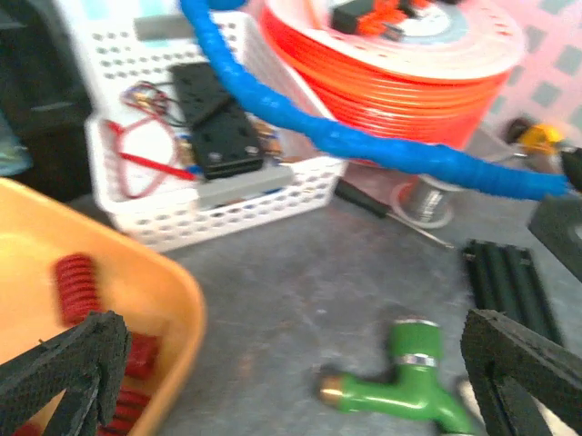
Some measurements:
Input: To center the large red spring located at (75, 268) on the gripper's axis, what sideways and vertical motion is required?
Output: left: 7.0 in, then down: 3.2 in
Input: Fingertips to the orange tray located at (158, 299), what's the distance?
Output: 8.7 in
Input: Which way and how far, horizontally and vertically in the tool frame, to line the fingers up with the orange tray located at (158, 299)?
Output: left: 4.5 in, then down: 4.2 in
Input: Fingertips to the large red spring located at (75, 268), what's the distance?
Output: 10.0 in
